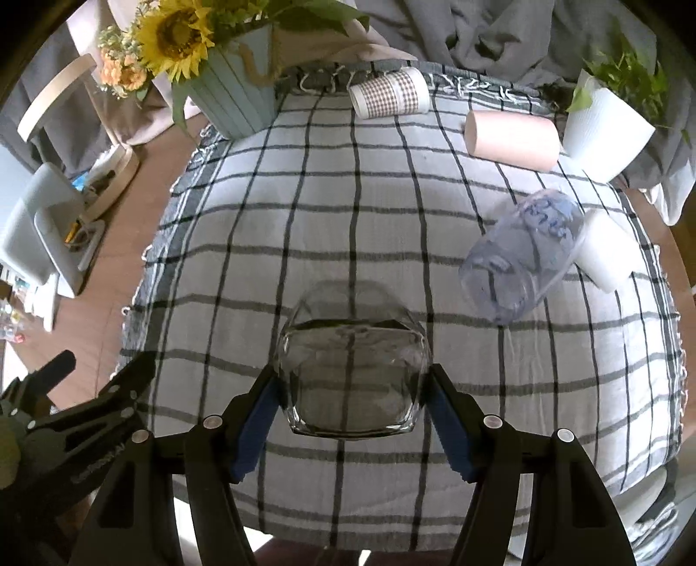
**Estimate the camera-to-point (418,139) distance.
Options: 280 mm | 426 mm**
280 mm

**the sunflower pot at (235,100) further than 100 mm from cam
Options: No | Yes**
Yes

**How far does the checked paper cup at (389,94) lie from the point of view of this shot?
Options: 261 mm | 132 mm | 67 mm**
261 mm

